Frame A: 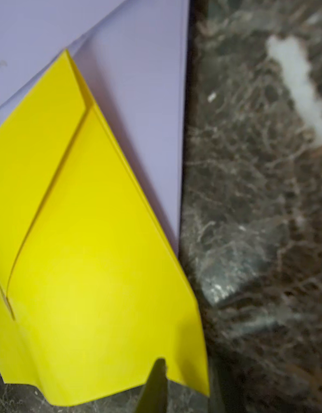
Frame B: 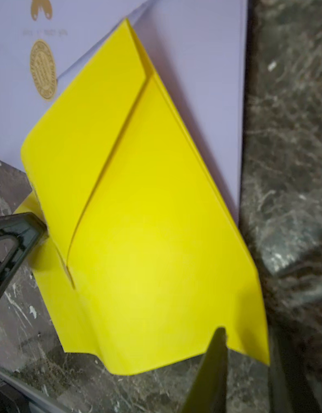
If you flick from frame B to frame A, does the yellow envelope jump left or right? left
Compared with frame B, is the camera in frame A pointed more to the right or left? right
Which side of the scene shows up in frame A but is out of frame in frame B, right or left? right
